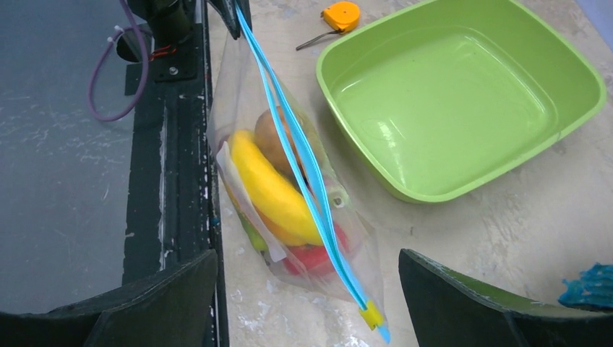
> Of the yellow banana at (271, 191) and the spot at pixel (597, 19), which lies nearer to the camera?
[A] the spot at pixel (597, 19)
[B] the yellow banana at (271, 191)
B
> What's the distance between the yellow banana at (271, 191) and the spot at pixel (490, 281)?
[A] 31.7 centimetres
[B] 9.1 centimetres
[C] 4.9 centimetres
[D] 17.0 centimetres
A
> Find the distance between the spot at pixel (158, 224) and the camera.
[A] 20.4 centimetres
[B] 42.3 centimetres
B
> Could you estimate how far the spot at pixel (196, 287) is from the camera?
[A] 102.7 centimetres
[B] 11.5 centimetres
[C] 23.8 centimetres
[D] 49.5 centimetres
B
